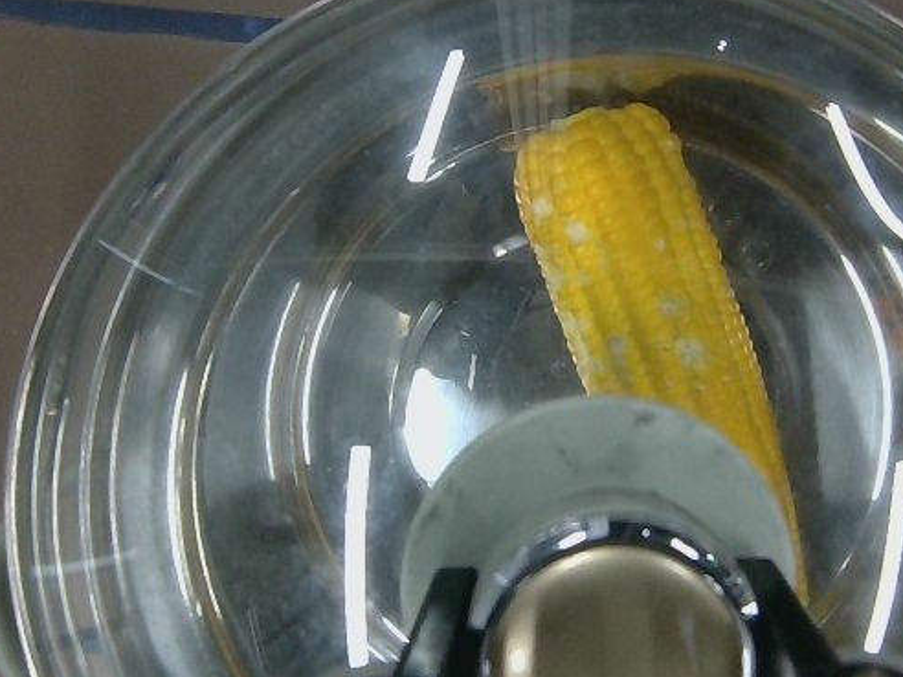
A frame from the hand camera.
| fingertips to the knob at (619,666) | 3.9 centimeters. |
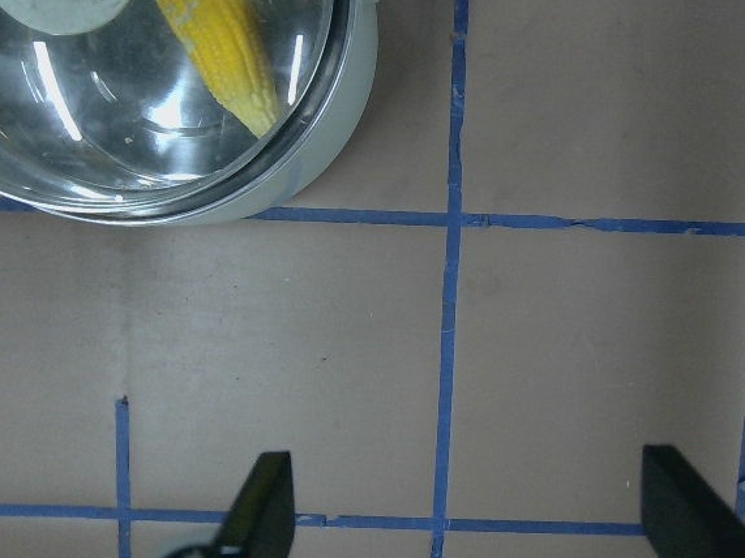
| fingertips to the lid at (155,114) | 33.6 centimeters. |
